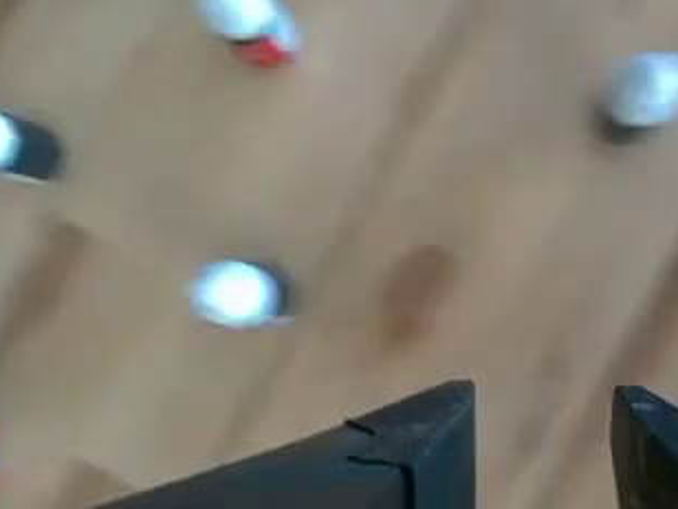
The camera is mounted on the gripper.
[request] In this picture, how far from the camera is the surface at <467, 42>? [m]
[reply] I'd say 0.227 m.
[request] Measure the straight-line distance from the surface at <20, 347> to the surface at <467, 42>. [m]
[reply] It's about 0.173 m.
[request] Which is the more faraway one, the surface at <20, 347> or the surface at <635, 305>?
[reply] That would be the surface at <20, 347>.
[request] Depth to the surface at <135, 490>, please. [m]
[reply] The camera is 0.242 m from the surface at <135, 490>.
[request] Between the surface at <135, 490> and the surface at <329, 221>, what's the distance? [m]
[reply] approx 0.106 m
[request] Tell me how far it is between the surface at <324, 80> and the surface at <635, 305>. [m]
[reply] Around 0.121 m.
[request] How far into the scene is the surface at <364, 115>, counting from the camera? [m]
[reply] Depth: 0.233 m.
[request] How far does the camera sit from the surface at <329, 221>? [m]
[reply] 0.234 m, roughly.
